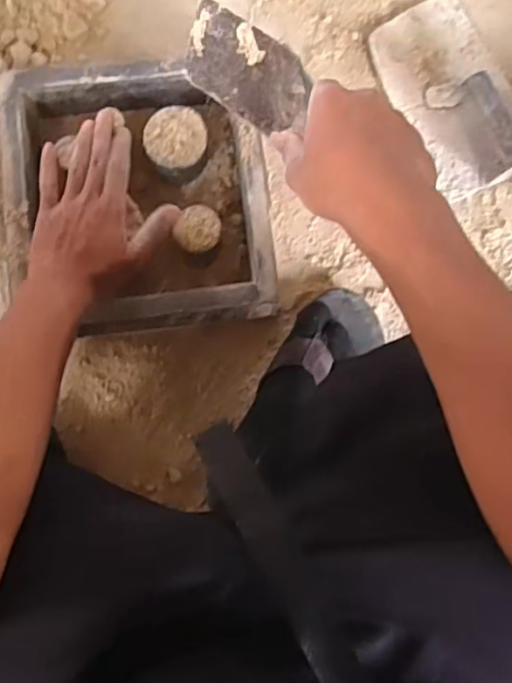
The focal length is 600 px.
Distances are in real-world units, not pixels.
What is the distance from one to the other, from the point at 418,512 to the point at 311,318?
0.969 feet

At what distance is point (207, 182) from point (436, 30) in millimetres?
337

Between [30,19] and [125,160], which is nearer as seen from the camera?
[125,160]

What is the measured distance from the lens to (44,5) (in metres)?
0.626

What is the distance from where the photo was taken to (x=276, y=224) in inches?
26.22

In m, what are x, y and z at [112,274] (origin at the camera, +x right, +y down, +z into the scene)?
(-0.123, -0.058, 0.502)

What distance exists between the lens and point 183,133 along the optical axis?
53.2 cm

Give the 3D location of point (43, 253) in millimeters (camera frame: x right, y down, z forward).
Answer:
(-180, -75, 492)

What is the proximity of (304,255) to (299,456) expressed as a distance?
0.258 m

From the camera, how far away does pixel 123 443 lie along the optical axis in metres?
0.649

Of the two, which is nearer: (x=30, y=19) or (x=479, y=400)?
(x=479, y=400)

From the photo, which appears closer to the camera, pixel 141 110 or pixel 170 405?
pixel 141 110

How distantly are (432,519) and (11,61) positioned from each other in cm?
63.5

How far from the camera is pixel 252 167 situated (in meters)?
0.542

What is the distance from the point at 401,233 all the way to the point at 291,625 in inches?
8.40

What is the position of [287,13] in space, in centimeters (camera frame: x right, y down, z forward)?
(3.7, -38.4, 67.3)

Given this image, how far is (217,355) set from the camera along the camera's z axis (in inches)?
25.76

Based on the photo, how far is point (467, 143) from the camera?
0.675m

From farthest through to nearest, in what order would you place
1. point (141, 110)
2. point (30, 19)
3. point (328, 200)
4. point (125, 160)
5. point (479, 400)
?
point (30, 19), point (141, 110), point (125, 160), point (328, 200), point (479, 400)

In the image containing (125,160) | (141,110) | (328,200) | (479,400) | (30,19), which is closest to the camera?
(479,400)

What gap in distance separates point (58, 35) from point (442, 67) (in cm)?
44.2

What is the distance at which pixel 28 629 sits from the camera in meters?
0.319

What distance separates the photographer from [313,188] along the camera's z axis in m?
0.352
